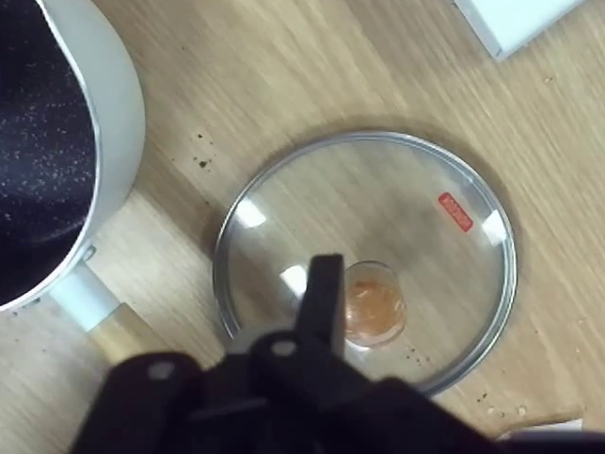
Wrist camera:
distance the wooden table at (258, 72) and the white pot at (118, 106)
Answer in millimetres.
76 millimetres.
distance from camera to the white pot at (118, 106) (millimetres)?
321 millimetres.
What depth would a depth sensor at the camera report for the spot at pixel (217, 146) (millimetres)?
377 millimetres.
What's farther from the viewpoint: the spot at pixel (287, 206) or the spot at pixel (118, 109)?
The spot at pixel (287, 206).
Is the wooden table at (258, 72) in excess of 100 millimetres from the lens?
Yes.
How far into the scene is the spot at pixel (471, 101), counting from the camera (millimetres)?
362 millimetres.
